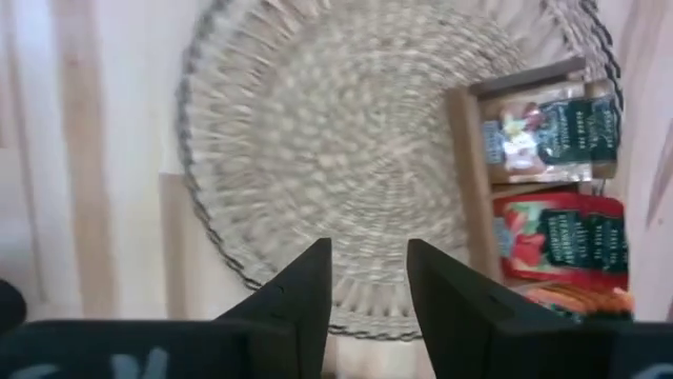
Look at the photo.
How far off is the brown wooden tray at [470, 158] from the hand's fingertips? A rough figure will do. 0.17 metres
